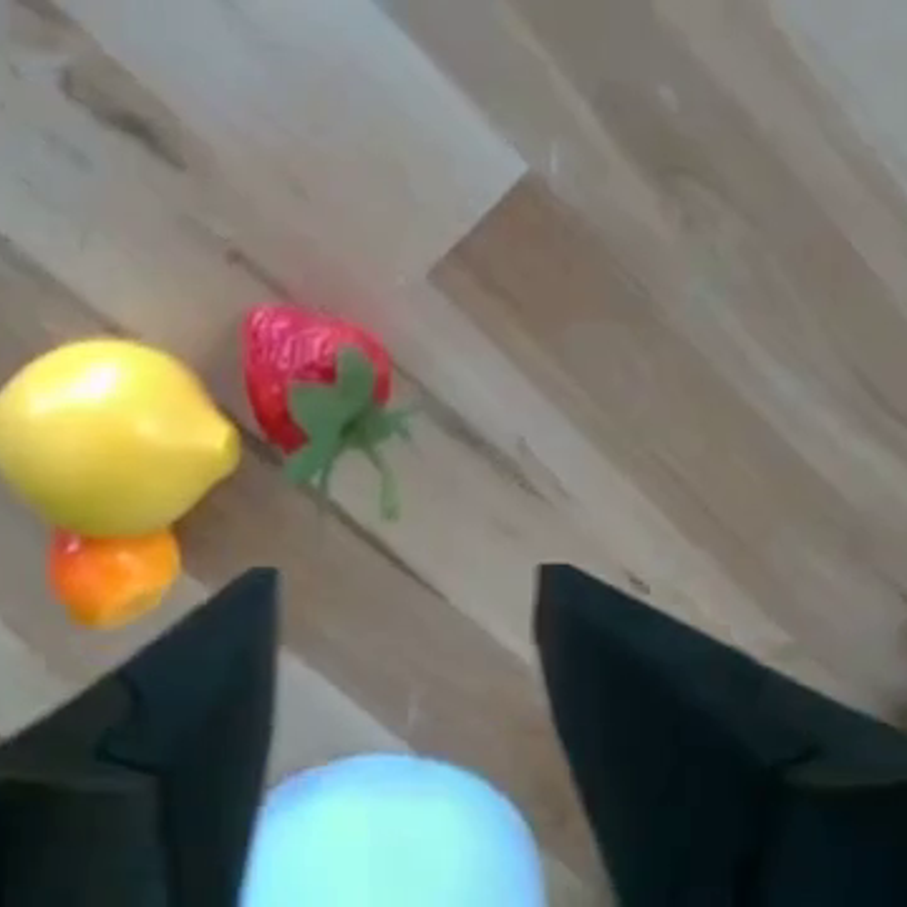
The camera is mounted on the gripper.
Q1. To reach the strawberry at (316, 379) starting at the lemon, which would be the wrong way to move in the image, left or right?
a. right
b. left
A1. b.

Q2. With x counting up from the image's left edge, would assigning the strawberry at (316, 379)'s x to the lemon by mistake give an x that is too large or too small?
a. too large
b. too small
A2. a.

